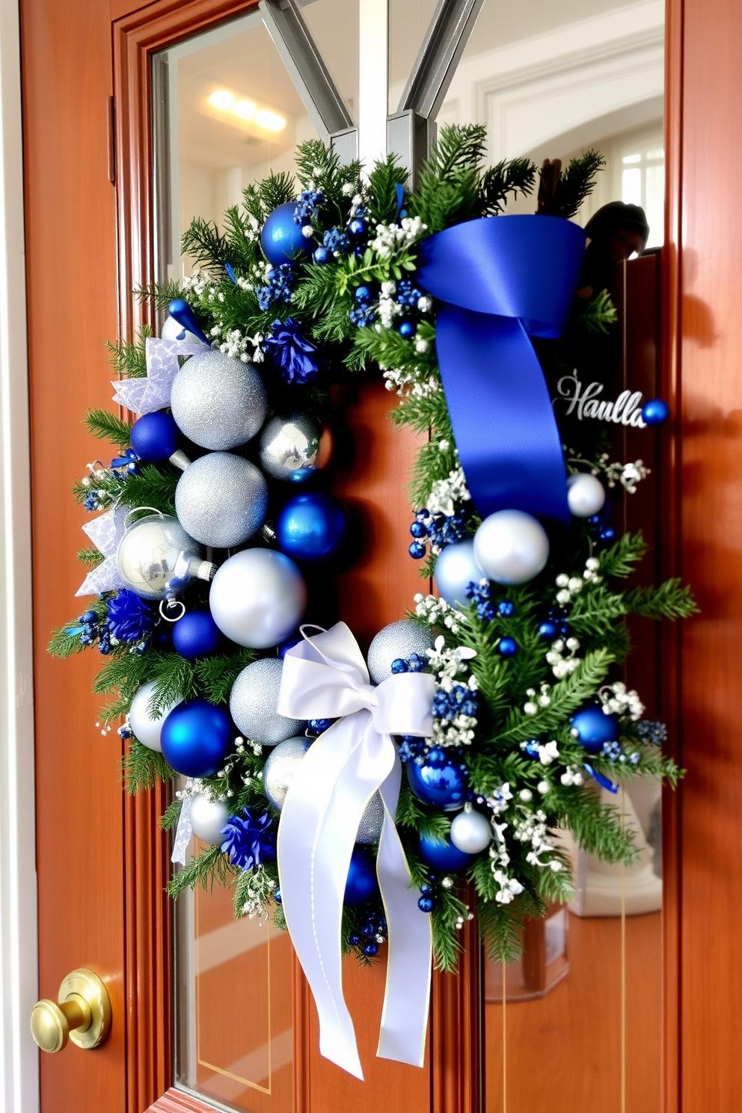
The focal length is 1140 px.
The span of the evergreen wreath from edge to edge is 55.7 cm.
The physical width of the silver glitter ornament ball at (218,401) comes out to 7.0 cm.
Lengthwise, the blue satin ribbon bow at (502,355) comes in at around 18.6 cm.
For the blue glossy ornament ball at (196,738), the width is 5.8 cm.
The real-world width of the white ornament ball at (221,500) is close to 6.8 cm.
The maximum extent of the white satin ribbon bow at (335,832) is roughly 31.4 cm.
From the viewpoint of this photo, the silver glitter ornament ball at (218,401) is 82.8 cm away.
